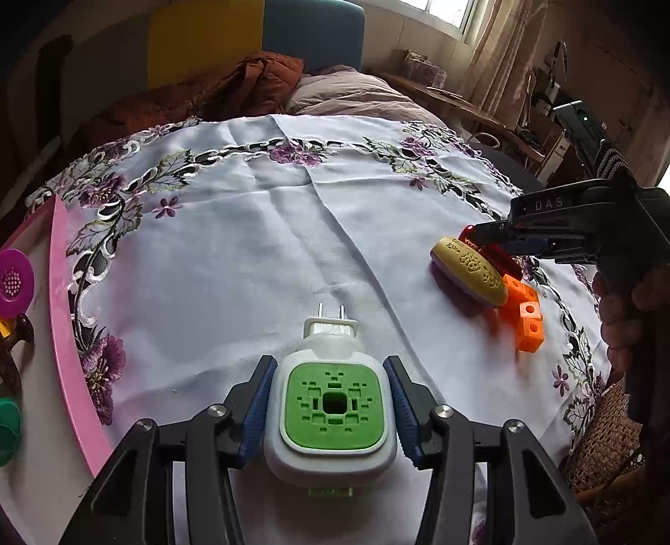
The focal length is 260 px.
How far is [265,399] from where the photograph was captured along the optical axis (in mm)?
90

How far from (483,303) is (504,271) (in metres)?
0.051

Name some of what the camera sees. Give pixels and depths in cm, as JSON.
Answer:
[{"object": "white embroidered cloth", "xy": [251, 252], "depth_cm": 17.3}]

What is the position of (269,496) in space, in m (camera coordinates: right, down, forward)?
(-0.029, 0.097, 0.092)

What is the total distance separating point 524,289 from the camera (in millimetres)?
179

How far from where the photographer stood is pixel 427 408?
7.7 cm

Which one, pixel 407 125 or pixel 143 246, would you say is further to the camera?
pixel 407 125

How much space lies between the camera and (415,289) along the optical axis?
18.2 cm

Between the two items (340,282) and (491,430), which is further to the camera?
(340,282)

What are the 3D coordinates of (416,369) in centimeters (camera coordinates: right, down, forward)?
(5.3, 4.6, 14.4)

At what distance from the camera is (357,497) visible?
0.098m

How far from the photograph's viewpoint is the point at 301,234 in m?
0.191

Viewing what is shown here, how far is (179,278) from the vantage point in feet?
0.491

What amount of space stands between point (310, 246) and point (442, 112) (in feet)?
3.072

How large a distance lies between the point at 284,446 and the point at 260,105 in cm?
62.0

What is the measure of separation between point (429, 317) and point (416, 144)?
0.330 meters

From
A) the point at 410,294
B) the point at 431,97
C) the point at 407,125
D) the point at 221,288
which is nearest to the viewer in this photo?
the point at 221,288

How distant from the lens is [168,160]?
0.731 feet
